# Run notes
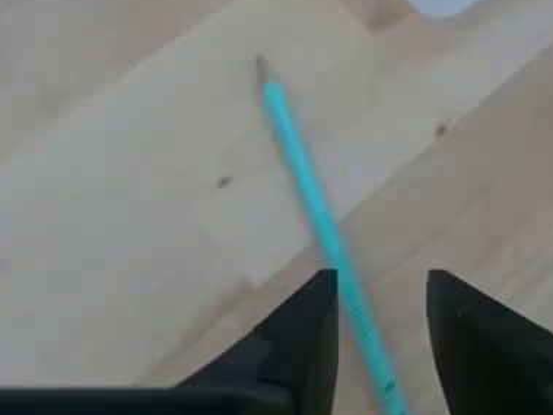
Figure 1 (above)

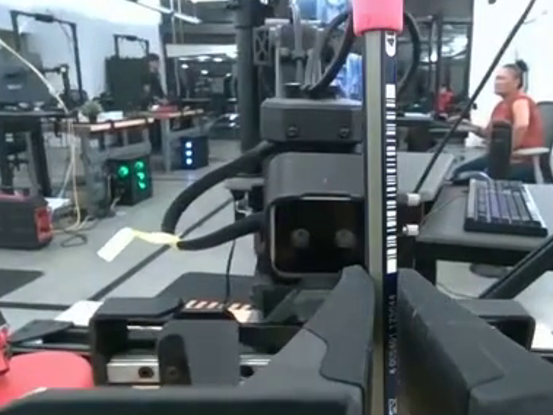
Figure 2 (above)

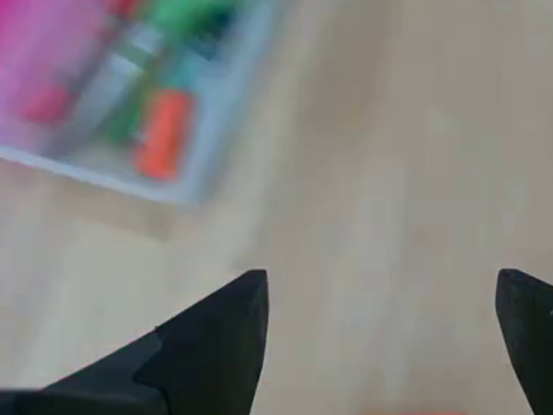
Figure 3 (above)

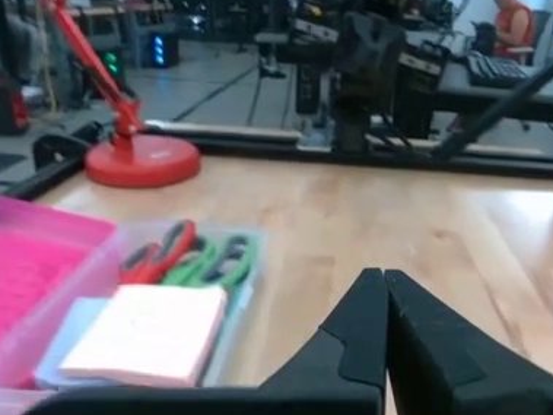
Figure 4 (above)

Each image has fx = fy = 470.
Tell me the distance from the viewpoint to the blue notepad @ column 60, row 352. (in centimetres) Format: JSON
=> {"value_cm": 29.5}
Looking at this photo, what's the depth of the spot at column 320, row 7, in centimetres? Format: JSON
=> {"value_cm": 53.2}
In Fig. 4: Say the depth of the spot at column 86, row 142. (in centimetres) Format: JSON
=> {"value_cm": 70.1}
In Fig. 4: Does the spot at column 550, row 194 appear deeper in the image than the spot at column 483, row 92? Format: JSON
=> {"value": false}
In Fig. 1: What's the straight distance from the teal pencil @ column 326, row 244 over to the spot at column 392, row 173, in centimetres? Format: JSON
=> {"value_cm": 3.7}
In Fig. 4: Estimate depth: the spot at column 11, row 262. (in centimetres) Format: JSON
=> {"value_cm": 43.2}
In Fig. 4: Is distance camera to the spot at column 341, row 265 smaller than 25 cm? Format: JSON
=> {"value": false}
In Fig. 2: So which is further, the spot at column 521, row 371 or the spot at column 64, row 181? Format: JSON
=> {"value": "spot at column 64, row 181"}
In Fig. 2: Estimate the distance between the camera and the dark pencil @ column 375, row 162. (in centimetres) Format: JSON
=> {"value_cm": 10.2}
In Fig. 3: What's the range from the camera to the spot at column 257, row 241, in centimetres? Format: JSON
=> {"value_cm": 25.3}
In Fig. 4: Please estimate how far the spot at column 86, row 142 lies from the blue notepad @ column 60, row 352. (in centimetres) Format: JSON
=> {"value_cm": 46.3}
